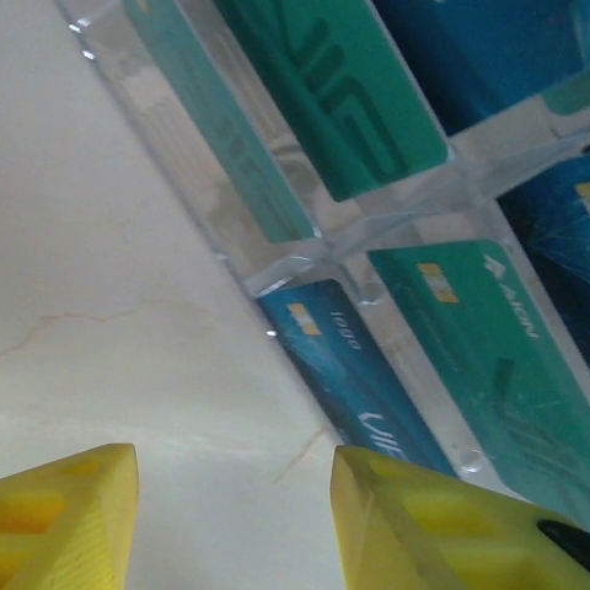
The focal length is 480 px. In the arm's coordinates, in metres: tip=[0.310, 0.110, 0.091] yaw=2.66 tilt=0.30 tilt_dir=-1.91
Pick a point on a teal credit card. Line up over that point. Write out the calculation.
Teal credit card: at (465, 301)
Where the gripper would land: (244, 354)
Error right in the image ≈ 0.054 m
Error up in the image ≈ 0.028 m
Image right, in the arm's axes = (cos(yaw), sin(yaw)) = (cos(2.66), sin(2.66)) = (-0.886, 0.463)
Image up, in the arm's axes = (-sin(yaw), cos(yaw)) = (-0.463, -0.886)
Move = error right * image right + error up * image up = 0.054 * (-0.886, 0.463) + 0.028 * (-0.463, -0.886) = (-0.061, 0.000) m
Target = tip + move = (0.310, 0.110) + (-0.061, 0.000) = (0.249, 0.110) m
Length of the move = sqrt((-0.061)^2 + 0.000^2) = 0.061 m
Lined up before the move (within 0.02 m)? 0.061 >= 0.02, so no
